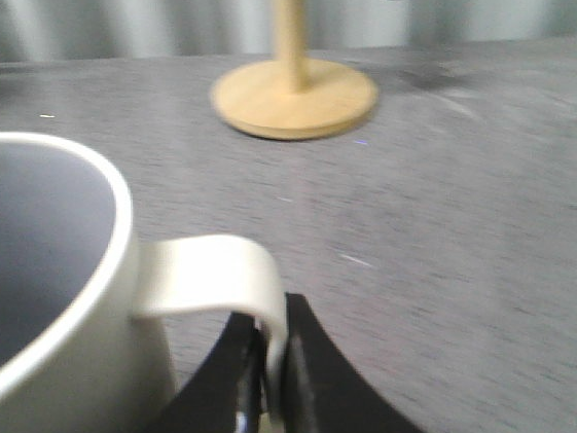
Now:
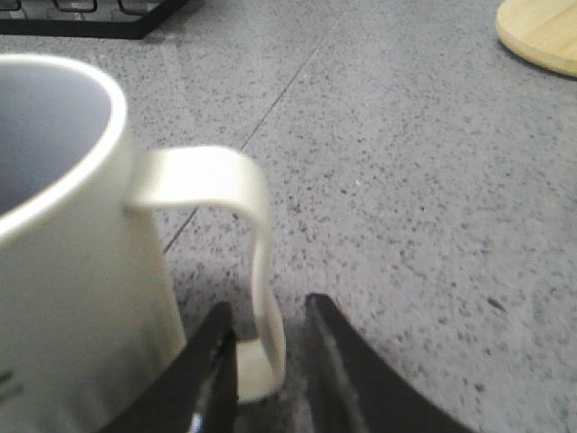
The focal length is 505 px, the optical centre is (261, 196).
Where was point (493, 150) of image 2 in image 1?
[191, 205]
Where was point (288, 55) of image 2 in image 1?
hidden
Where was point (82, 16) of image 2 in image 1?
out of view
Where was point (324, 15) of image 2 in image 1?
[92, 96]
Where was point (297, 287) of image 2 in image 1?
out of view
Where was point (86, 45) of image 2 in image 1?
out of view
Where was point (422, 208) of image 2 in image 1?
hidden
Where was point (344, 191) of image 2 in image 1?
hidden
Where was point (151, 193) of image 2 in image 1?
moved
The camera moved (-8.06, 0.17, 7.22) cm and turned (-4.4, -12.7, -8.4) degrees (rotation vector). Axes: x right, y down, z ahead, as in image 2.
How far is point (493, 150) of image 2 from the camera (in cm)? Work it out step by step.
Same point in image 1: (191, 205)
Lens distortion: small
Corrected for the turn = (191, 205) rotated by (4.4, 12.7, 8.4) degrees = (305, 164)
Disparity in x = 305 - 493 = -188 px
Pixels from centre = 305 - 261 = 44 px
Depth = (focal length × move right - pixels from centre × move ahead) / disparity = (505 × (-8.06) - 44 × 7.22) / (-188) = (-4070.3 - 317.68) / (-188) = -4387.98 / (-188) = 23.3 cm
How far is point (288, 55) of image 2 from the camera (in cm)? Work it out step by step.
Same point in image 1: hidden, so can't triangulate
Depth by eye ≈ 34.3 cm
